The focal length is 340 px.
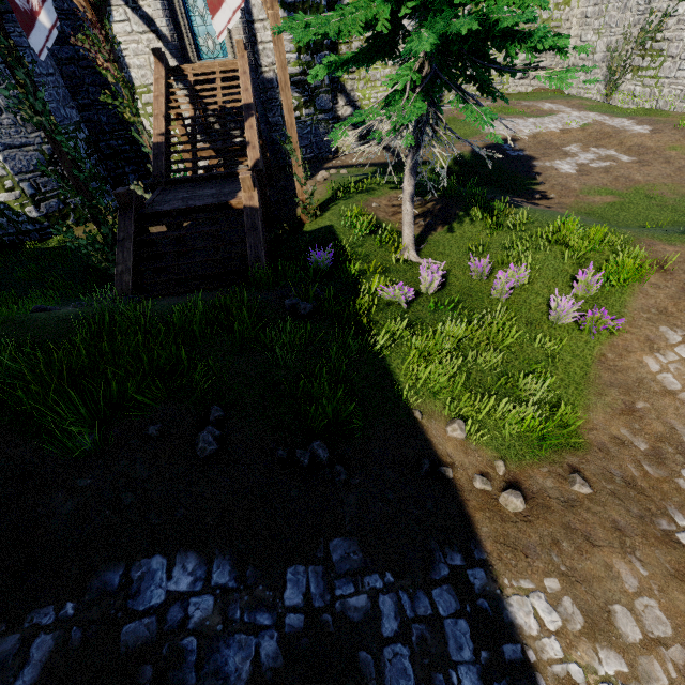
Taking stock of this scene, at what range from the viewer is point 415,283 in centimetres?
831

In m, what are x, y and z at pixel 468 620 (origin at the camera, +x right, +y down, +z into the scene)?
(1.30, 2.88, 3.55)

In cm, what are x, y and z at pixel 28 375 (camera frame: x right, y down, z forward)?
(-377, 39, 411)

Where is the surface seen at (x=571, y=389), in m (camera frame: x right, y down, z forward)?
(4.09, 0.83, 6.13)

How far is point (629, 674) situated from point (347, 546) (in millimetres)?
2920

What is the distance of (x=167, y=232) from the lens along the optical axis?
8375 mm

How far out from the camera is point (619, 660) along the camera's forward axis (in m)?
3.37

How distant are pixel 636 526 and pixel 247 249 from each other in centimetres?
828

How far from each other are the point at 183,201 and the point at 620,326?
1054 cm

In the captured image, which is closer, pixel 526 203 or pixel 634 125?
pixel 526 203

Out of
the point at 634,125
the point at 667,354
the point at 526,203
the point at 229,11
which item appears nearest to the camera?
the point at 667,354

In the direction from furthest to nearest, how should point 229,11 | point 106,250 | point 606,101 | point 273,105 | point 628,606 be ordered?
1. point 606,101
2. point 273,105
3. point 106,250
4. point 229,11
5. point 628,606

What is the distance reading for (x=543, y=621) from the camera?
3.59 m

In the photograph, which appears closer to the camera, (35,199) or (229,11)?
(229,11)

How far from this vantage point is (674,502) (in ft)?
15.2

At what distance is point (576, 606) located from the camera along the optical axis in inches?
145

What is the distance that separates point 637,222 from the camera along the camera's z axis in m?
11.3

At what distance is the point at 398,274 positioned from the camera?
8.54m

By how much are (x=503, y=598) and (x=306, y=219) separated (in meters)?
9.84

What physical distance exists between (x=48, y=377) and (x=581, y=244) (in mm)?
10222

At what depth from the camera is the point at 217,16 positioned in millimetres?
7199

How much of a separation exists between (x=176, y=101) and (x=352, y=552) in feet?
53.8

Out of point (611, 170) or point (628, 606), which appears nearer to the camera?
point (628, 606)
